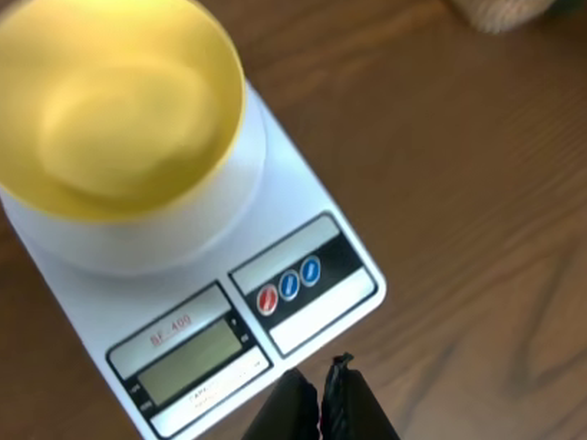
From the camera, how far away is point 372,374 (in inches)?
10.44

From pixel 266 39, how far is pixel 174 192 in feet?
0.469

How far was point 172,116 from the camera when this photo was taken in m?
0.255

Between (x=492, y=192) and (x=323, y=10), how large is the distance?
6.82 inches

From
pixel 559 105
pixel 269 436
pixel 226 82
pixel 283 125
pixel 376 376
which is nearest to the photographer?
pixel 269 436

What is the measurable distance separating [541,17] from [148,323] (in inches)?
13.83

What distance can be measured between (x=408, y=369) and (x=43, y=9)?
261mm

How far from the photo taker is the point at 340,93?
31.5cm

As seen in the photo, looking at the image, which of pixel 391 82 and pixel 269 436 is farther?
pixel 391 82

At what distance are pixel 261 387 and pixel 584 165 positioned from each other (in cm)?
26.4

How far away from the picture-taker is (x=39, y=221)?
0.237 m

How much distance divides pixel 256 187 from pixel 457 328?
14.7cm

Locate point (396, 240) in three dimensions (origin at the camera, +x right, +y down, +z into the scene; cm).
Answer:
(6.5, 1.3, 28.9)

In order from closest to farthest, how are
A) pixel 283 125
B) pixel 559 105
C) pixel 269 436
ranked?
pixel 269 436 < pixel 283 125 < pixel 559 105

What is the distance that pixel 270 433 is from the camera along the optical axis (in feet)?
0.220

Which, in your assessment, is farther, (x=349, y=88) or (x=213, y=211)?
(x=349, y=88)

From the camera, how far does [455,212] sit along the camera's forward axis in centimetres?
29.7

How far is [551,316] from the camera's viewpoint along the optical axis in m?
0.282

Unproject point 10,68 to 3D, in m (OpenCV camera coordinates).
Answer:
(-0.128, -0.069, 0.221)

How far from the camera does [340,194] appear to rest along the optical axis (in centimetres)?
29.5

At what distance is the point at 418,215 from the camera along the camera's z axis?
294 millimetres

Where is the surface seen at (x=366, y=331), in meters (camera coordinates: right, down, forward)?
(0.044, 0.066, 0.272)

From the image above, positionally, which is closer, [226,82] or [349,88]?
[226,82]
